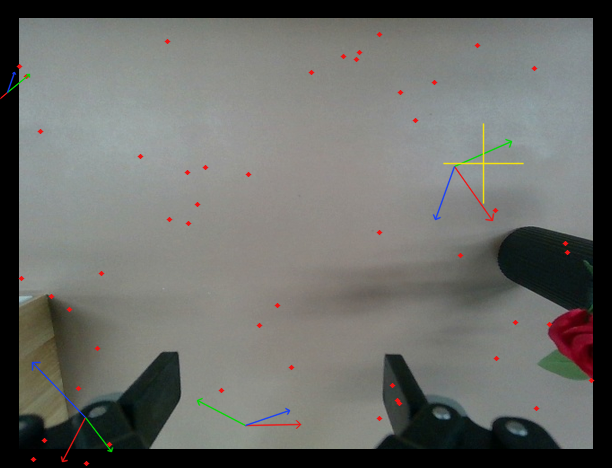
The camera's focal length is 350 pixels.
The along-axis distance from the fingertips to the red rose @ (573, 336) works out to 3.7 inches.
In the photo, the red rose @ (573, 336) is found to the right of the gripper.
